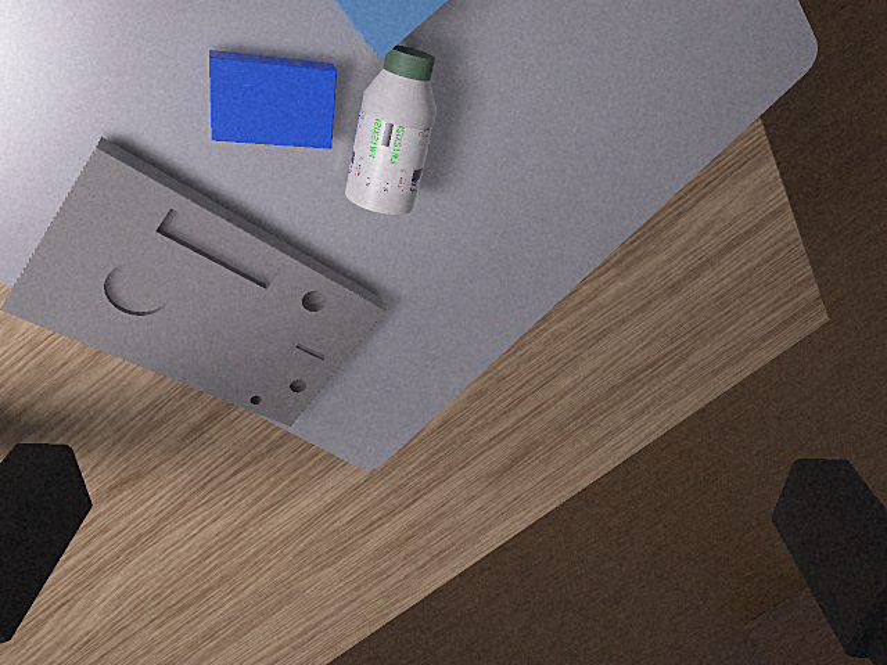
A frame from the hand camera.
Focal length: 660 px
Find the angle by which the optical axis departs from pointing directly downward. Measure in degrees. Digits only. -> 38
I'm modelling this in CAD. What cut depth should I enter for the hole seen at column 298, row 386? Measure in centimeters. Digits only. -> 0.8
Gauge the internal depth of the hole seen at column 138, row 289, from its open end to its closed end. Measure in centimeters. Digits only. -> 0.5
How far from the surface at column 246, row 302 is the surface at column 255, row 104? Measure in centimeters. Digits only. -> 13.9
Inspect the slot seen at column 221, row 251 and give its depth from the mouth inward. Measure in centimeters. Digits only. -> 0.7
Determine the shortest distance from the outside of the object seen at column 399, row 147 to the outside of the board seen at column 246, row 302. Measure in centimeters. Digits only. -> 5.9
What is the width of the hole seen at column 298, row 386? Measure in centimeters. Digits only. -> 1.3
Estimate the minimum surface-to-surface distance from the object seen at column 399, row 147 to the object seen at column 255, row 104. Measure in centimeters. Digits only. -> 1.4
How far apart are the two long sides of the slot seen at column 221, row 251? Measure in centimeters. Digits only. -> 1.9
